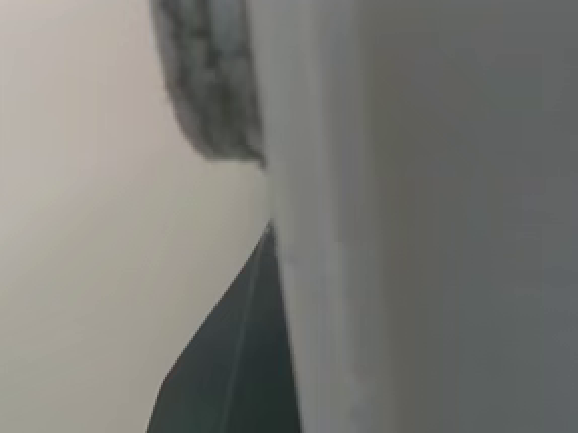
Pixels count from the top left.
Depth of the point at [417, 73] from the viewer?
~5.8 cm
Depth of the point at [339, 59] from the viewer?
~5.8 cm
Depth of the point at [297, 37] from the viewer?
~5.8 cm
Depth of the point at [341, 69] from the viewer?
~5.8 cm
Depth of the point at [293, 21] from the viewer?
~5.8 cm
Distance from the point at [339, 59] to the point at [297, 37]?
~0.4 cm
